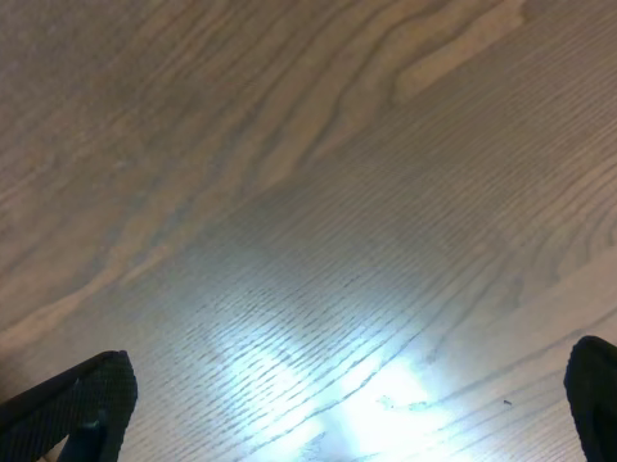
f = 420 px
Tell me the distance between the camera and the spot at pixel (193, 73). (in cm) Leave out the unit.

26.7

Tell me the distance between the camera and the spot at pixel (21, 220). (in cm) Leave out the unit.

28.2

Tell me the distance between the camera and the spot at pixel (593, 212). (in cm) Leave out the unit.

29.9

